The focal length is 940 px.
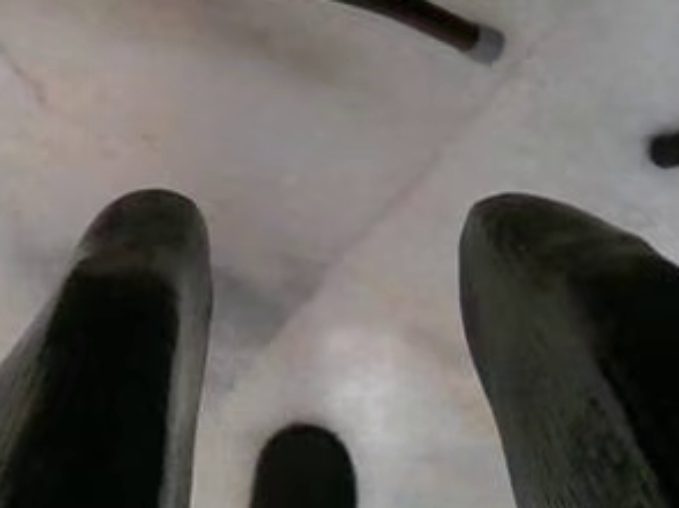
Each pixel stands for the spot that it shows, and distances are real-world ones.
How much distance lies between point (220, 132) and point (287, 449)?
8.89 inches

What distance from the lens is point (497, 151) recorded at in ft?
2.230

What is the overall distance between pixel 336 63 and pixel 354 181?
0.088 m

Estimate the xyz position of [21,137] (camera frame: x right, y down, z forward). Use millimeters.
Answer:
(-236, -85, 662)

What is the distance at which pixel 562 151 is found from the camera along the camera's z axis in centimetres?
68.2

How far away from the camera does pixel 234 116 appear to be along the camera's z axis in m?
0.671

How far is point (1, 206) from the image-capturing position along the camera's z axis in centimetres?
65.7

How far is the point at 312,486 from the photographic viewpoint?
2.081 ft

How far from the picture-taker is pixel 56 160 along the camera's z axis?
0.662 metres

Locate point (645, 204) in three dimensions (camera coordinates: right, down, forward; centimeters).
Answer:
(20.8, -3.6, 68.3)

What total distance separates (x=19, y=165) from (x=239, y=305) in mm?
192

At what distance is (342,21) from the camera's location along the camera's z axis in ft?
2.234

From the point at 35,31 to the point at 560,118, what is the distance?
0.390 metres

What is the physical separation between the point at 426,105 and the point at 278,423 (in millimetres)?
248

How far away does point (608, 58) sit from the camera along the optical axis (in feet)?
2.265

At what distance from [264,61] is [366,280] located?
175 mm

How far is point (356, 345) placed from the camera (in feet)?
2.178

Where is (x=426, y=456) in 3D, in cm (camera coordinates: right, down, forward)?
(5.5, 13.5, 66.0)
